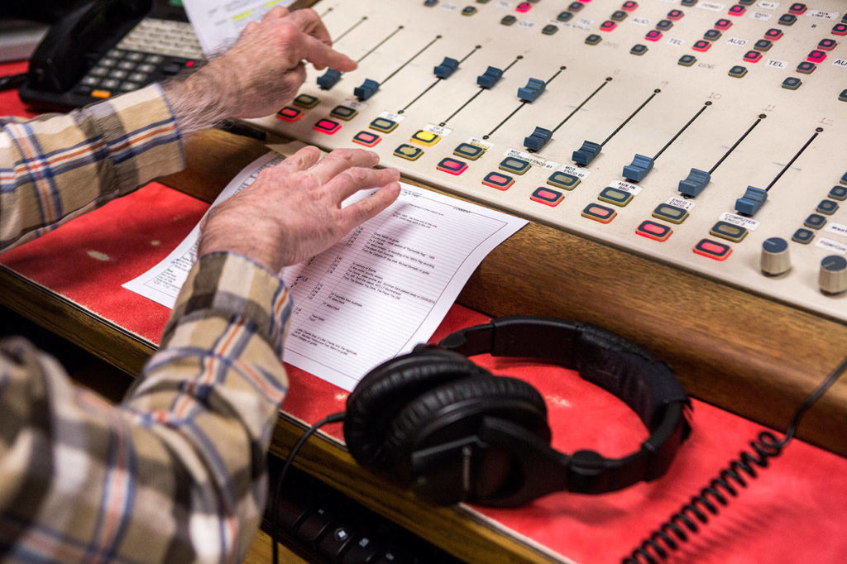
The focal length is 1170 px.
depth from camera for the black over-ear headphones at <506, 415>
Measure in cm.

71.7 centimeters

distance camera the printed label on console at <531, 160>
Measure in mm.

947 millimeters

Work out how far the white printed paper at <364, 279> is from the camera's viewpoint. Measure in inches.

35.8 inches

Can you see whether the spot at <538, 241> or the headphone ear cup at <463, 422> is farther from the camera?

the spot at <538, 241>

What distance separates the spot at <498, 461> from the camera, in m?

0.723 meters

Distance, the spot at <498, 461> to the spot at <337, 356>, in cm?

18.3 centimeters

